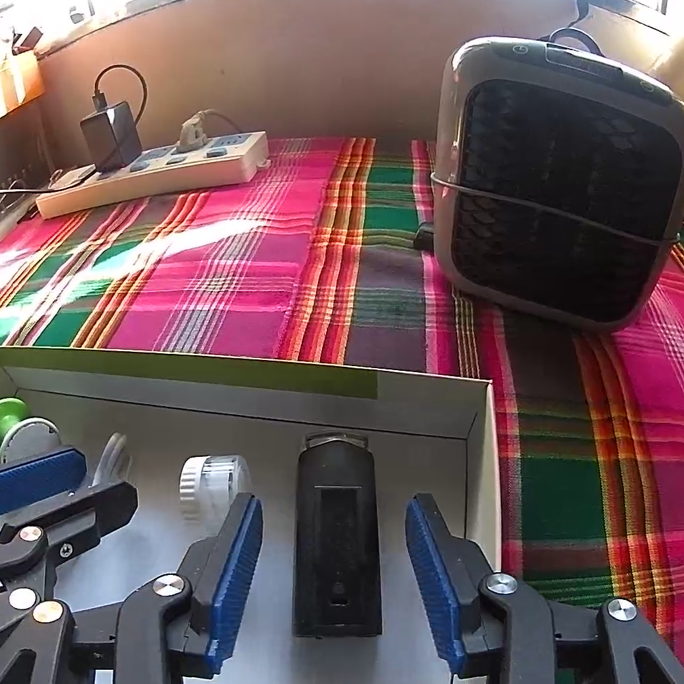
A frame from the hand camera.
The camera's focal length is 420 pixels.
If x runs from the photo's left edge rightward, is the black battery pack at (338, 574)'s x minus the green spool's x positive?
a. no
b. yes
b
To swap the black battery pack and the green spool, which way should someone at the camera slide the black battery pack, left or right?
a. left
b. right
a
